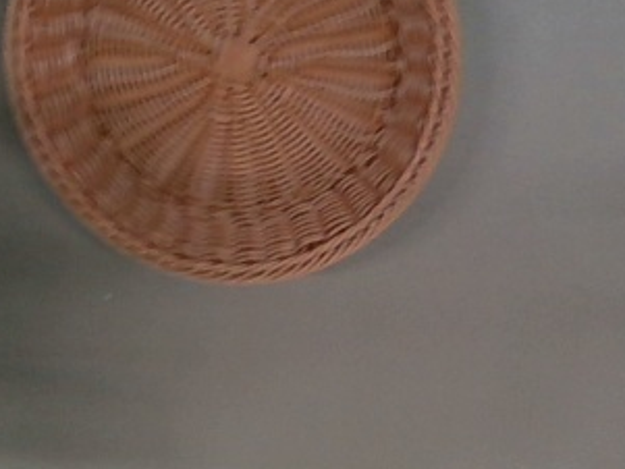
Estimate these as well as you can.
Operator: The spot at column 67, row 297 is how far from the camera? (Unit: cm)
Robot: It's about 62.2 cm away.
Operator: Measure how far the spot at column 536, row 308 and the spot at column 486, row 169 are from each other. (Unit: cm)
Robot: My estimate is 11.7 cm.
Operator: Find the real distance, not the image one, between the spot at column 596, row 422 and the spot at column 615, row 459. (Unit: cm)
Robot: approx 3.8 cm
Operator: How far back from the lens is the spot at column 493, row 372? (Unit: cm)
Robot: The depth is 63.1 cm.
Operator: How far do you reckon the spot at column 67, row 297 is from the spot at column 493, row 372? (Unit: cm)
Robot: Roughly 33.5 cm.
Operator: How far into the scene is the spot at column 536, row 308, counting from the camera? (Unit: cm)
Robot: 61.4 cm.
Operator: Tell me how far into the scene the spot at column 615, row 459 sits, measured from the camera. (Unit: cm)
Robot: Roughly 65.1 cm.
